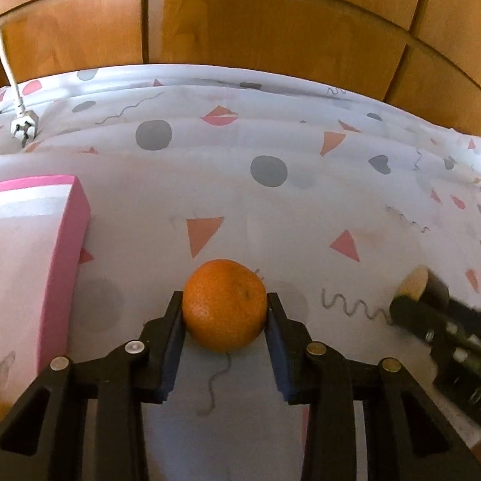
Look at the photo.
The pink-rimmed tray at (12, 297) is fixed in place; which horizontal direction should the orange at (225, 306) be shifted to reach it?
(a) left (b) right

(a)

Does the orange at (225, 306) measure over 90 millimetres across?
(a) Yes (b) No

(b)

